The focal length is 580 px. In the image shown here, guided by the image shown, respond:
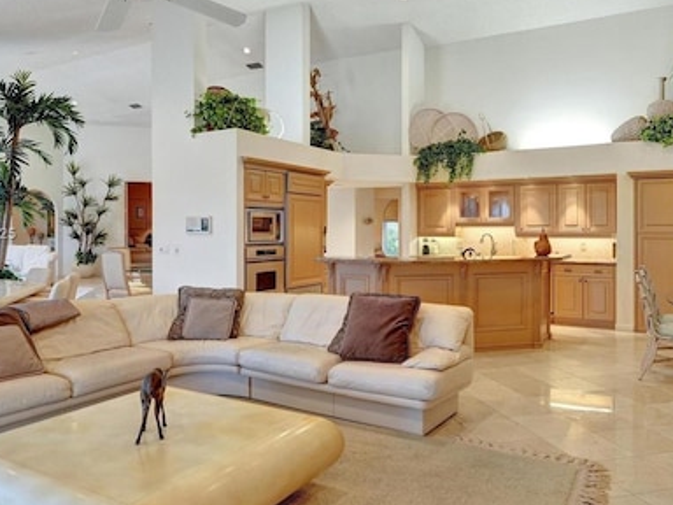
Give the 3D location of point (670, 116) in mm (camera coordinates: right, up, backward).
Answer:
(4177, 1701, -7147)

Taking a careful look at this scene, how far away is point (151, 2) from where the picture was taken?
6.81 m

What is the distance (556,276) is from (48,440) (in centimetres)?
707

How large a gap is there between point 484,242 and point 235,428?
6.63 metres

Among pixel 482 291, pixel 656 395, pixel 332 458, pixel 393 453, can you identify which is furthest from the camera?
pixel 482 291

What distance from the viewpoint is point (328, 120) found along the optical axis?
9.09 m

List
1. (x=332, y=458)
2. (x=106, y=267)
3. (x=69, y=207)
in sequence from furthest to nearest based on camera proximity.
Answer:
(x=69, y=207), (x=106, y=267), (x=332, y=458)

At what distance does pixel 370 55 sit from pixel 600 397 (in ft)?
22.6

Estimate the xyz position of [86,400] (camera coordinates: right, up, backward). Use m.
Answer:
(-1.66, -0.98, -3.96)

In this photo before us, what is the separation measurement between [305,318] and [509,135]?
18.2 feet

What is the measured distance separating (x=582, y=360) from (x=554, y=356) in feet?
0.93

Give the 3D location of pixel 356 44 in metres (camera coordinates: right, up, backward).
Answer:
(0.33, 3.34, -9.27)

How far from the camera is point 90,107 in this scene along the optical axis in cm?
1251

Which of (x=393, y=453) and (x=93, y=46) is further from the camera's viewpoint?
(x=93, y=46)

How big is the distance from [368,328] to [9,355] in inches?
92.4

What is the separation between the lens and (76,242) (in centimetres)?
1364

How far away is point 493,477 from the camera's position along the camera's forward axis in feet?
10.6

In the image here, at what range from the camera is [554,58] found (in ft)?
28.0

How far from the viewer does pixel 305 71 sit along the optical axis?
25.7ft

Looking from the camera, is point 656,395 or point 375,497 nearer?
point 375,497

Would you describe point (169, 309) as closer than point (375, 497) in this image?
No

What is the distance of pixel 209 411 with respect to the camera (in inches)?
124

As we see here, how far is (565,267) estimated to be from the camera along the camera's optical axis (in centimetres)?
814
